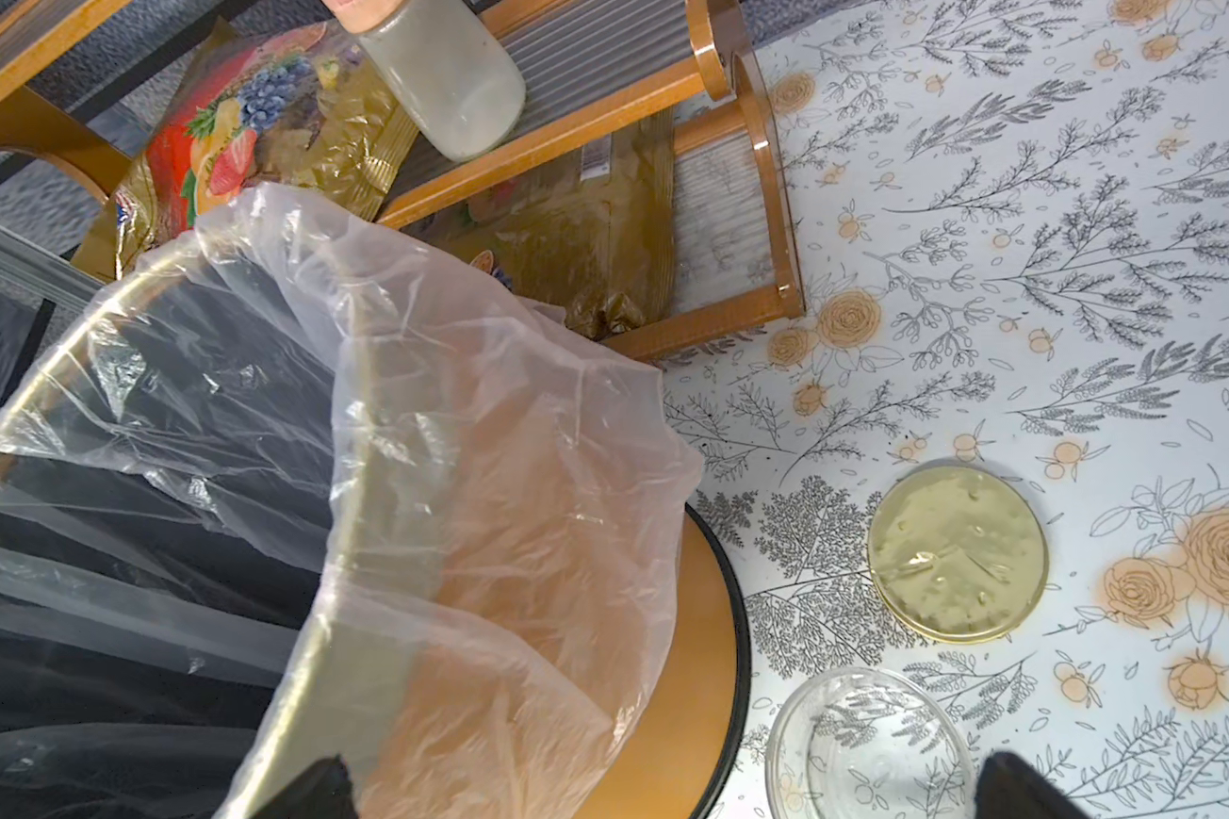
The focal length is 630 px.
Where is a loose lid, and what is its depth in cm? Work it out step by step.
Position in the image: (956, 551)
Opposite edges: (896, 615), (1018, 493)
Span in pixels = sqrt((1018 - 896)^2 + (615 - 493)^2) = 173 px
Actual span: about 8.4 cm
Depth = focal length * actual span / span in pixels = 630 * 8.4 / 173 = 30.6 cm
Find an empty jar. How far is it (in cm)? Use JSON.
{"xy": [871, 792], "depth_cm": 30.8}
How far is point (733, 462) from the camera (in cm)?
40.3
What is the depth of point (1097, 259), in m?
0.356
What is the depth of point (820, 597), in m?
0.351
